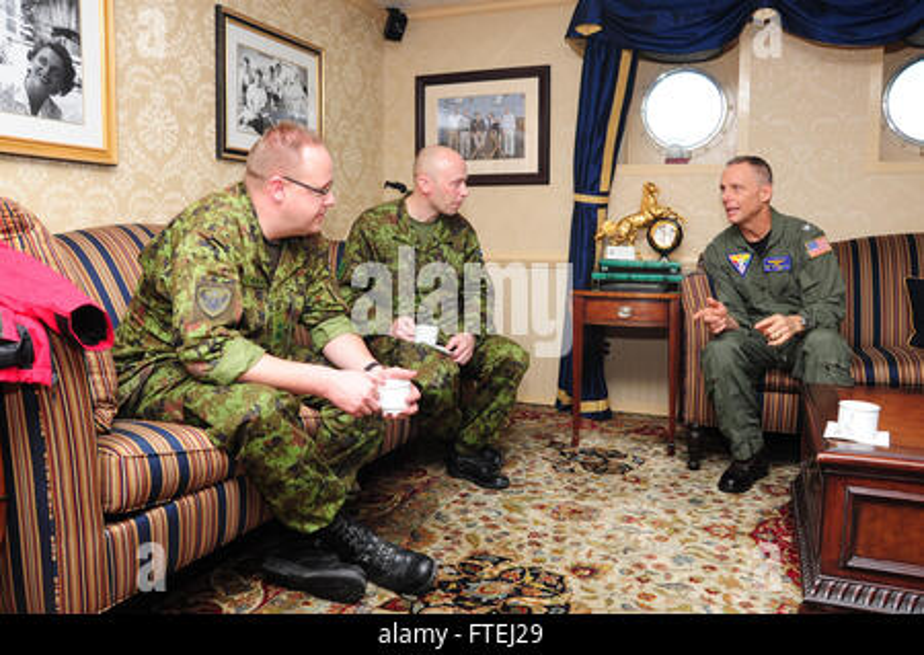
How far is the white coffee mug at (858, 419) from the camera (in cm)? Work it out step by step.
Endpoints: (837, 417), (879, 417)
Actual size ≈ 10.7 cm
Apparent size = 879 − 837 = 42 px
Focal length ≈ 710 px
Depth = focal length × actual size ÷ apparent size = 710 × 10.7 ÷ 42 = 180.9 cm
